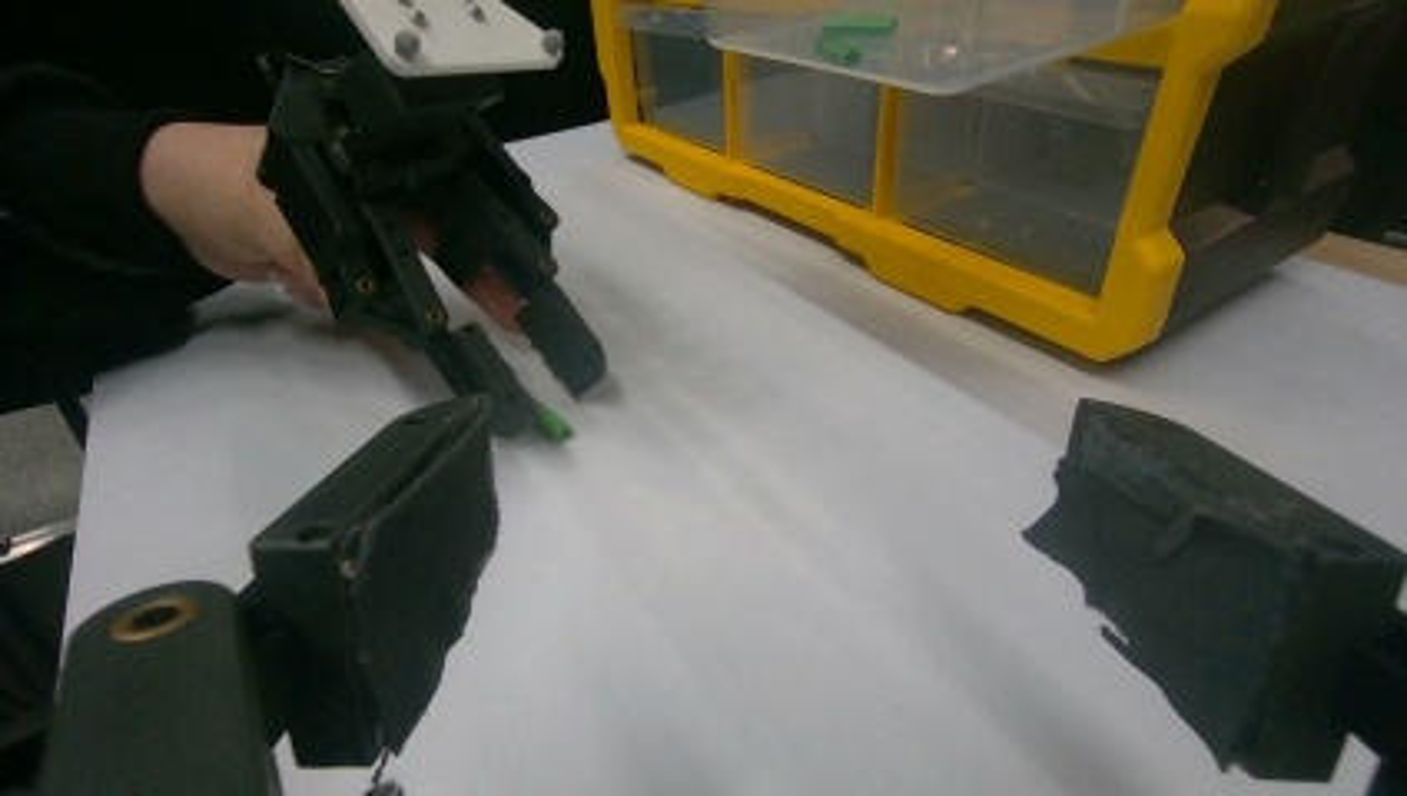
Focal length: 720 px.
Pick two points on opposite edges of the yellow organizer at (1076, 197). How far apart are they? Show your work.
True size: about 33.5 cm
Edges: (675, 180), (1345, 180)
Size in pixels = 1345 - 675 = 670 px
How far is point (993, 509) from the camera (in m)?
0.222
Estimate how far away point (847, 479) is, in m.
0.238
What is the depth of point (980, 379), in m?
0.277
